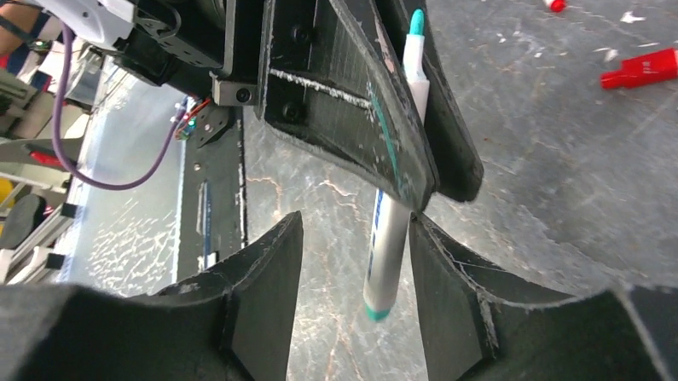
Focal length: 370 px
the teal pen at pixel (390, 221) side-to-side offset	1.2 centimeters to the right
